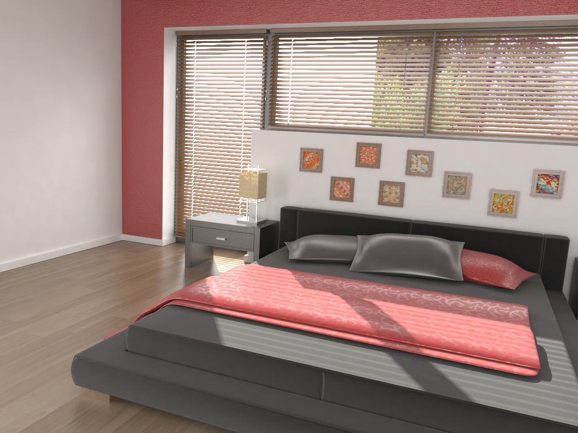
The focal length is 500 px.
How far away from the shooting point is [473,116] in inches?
159

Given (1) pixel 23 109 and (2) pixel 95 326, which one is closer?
(2) pixel 95 326

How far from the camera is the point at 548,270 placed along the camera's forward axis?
350 cm

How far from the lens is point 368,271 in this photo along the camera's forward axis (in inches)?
128

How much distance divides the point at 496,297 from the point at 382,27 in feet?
7.88

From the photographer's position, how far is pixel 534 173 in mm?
3604

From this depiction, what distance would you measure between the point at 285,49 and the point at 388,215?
5.72 ft

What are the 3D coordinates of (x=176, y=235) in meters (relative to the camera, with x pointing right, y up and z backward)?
(-1.15, -0.19, -5.15)

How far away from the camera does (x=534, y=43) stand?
3.80m

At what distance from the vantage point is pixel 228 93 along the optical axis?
4804 millimetres

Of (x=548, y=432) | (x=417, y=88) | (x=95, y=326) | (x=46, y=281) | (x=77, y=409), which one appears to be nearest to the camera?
(x=548, y=432)

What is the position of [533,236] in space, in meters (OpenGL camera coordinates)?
(1.71, -0.14, -3.50)

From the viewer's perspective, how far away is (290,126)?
4582 millimetres

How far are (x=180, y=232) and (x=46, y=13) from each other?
2.29 metres

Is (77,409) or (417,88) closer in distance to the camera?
(77,409)

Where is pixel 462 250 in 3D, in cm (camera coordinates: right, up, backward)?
(116, -22, -335)

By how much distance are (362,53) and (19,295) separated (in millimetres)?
3218

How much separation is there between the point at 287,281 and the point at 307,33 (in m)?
2.48

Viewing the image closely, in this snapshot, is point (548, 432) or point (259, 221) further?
point (259, 221)

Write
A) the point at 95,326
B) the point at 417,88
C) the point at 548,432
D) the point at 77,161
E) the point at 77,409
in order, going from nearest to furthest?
the point at 548,432 < the point at 77,409 < the point at 95,326 < the point at 417,88 < the point at 77,161

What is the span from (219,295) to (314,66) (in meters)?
2.65

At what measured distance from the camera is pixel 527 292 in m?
3.04

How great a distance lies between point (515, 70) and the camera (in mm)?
3813
